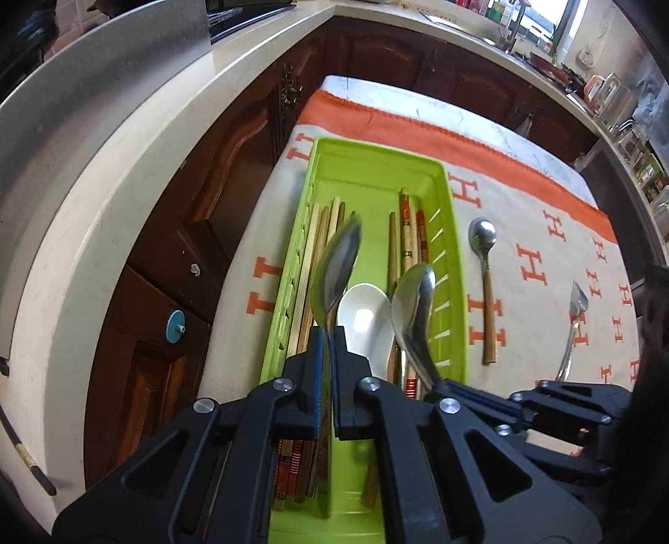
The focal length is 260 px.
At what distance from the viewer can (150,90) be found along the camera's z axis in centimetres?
14.7

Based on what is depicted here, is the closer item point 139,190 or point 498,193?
point 139,190

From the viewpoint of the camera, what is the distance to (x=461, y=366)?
132mm

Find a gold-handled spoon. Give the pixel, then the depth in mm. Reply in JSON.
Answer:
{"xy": [485, 268], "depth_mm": 212}

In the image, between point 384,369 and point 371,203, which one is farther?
point 371,203

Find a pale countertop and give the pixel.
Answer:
(105,176)

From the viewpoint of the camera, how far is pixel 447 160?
27.8 centimetres

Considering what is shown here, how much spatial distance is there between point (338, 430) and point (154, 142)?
0.182m

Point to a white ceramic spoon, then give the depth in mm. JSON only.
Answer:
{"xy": [364, 318], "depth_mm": 175}

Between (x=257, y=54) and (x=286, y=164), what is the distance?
0.144m

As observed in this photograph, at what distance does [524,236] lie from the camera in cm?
24.1

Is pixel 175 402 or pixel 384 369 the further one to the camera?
pixel 175 402

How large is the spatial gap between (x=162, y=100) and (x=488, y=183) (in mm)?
365

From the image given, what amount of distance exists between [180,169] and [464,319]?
0.245 m

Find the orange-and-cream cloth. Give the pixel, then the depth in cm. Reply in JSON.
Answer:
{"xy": [544, 234], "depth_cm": 24.9}

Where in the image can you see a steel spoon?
(341, 264)

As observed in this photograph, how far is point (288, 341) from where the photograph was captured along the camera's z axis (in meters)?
0.166

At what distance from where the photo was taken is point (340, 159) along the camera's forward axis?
220mm

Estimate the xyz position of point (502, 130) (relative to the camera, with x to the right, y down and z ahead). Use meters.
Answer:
(0.340, -0.259, 0.367)

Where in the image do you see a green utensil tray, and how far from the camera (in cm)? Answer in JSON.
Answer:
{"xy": [454, 260], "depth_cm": 16.7}

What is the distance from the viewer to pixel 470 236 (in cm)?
22.8

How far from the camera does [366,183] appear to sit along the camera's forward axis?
0.237 metres

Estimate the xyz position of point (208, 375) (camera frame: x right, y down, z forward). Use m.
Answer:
(-0.083, 0.078, 0.153)
